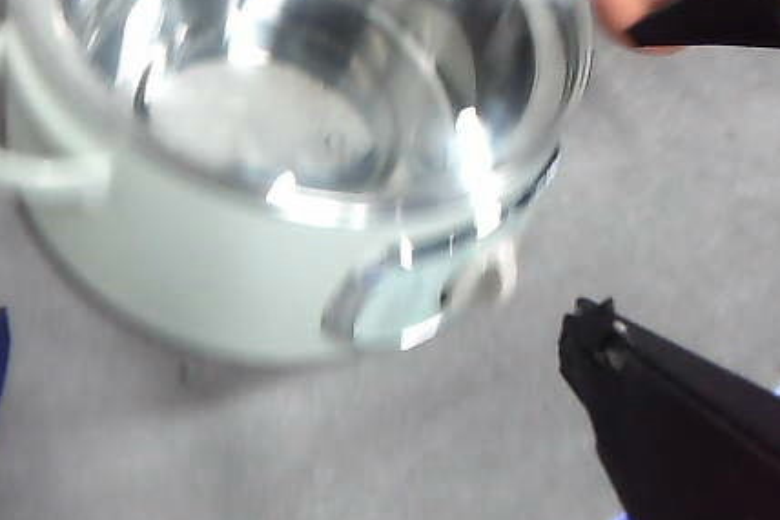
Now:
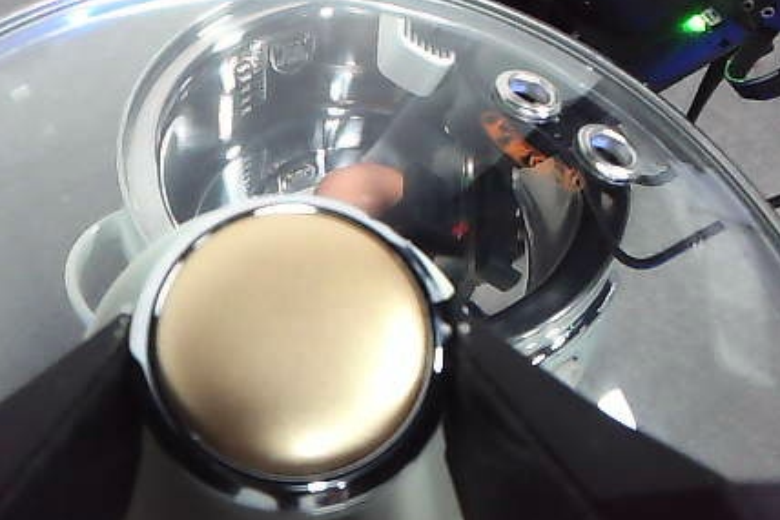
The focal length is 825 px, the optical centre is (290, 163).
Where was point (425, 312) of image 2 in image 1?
moved
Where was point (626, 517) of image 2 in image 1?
on the gripper
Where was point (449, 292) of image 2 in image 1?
moved
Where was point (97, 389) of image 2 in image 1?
on the gripper
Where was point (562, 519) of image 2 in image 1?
on the gripper
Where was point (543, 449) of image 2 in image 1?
on the gripper
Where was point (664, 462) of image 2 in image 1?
on the gripper
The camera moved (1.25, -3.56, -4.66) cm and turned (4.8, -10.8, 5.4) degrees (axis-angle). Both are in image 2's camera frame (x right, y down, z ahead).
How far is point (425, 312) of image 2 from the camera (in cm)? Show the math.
Same point in image 1: it moved, so can't triangulate
Depth by eye ~ 11.0 cm
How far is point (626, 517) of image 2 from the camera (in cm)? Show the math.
Same point in image 1: it moves with the camera, so can't triangulate
Depth by eye ~ 7.1 cm
